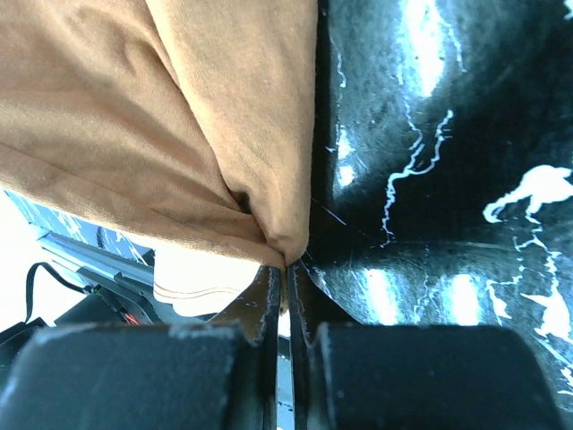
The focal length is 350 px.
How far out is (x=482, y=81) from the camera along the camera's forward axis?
0.235ft

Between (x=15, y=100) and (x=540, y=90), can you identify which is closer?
(x=540, y=90)

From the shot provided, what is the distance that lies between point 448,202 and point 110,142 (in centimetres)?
11.6

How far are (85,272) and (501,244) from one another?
1.616ft

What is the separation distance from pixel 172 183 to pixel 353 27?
8.2 cm

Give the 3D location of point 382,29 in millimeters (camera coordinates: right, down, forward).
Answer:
(21, -42, 77)

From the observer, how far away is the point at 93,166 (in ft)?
0.432

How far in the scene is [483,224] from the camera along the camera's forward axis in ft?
0.292

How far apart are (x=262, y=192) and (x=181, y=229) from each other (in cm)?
3.7

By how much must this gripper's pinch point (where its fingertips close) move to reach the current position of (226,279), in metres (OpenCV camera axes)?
(-0.028, 0.008, 0.012)

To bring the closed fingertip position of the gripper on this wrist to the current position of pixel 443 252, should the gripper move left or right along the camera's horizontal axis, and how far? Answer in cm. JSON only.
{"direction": "right", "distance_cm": 4.6}

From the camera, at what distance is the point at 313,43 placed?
0.288ft

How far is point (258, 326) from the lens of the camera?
78 millimetres

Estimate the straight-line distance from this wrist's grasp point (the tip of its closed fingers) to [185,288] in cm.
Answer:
5.8

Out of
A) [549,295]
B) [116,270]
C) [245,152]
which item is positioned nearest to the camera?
[549,295]

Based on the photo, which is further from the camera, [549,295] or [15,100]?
[15,100]

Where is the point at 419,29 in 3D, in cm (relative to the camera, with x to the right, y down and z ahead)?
(2.7, -4.0, 7.3)

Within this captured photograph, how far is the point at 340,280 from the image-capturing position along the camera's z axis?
5.48 inches

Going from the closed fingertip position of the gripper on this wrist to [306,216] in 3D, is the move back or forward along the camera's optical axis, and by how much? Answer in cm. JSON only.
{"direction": "back", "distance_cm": 2.8}

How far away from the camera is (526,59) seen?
0.065 m

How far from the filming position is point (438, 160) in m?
0.087

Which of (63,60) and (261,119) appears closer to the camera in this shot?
(261,119)

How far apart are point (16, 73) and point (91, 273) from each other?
370 mm

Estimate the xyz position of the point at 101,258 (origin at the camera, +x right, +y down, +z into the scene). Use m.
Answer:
(-0.217, 0.046, 0.402)

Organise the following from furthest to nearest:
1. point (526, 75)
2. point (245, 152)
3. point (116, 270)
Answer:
1. point (116, 270)
2. point (245, 152)
3. point (526, 75)

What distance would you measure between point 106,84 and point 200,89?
0.044m

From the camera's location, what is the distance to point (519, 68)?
67mm
